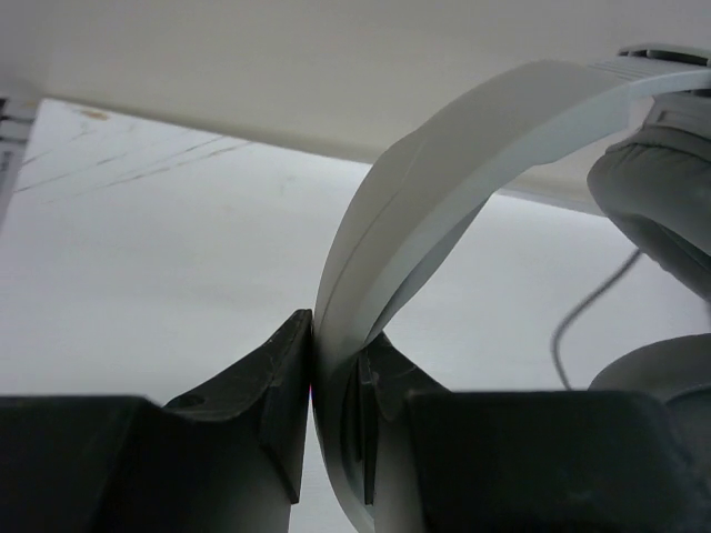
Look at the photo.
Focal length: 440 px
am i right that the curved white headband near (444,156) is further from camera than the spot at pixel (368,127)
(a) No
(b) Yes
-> a
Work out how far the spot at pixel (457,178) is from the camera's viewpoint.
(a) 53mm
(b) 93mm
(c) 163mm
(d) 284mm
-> b
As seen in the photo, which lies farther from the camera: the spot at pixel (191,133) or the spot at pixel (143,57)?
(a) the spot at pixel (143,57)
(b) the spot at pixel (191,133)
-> b
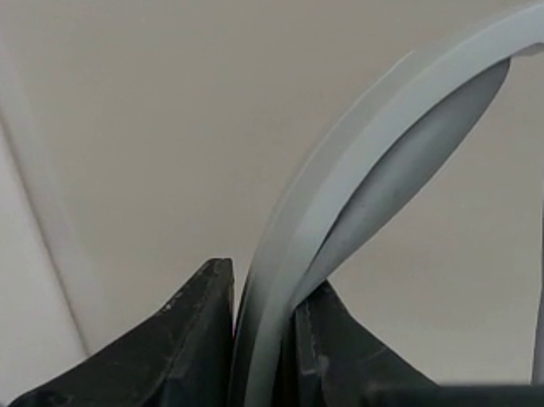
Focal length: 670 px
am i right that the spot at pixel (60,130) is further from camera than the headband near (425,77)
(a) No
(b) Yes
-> b
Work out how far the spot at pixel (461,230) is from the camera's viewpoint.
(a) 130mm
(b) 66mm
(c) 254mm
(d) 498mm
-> d
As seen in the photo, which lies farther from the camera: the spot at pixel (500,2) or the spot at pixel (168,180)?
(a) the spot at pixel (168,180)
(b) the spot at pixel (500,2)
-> a
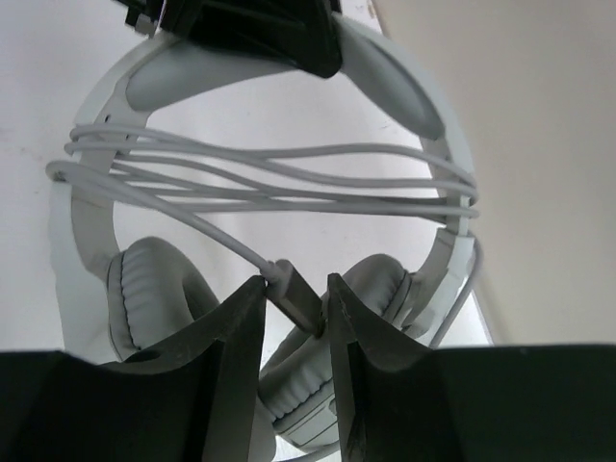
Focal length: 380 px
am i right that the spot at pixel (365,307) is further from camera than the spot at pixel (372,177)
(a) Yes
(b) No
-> b
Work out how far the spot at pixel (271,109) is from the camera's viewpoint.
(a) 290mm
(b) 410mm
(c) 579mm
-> c
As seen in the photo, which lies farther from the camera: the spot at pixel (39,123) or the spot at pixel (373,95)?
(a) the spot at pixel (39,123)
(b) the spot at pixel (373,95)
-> a
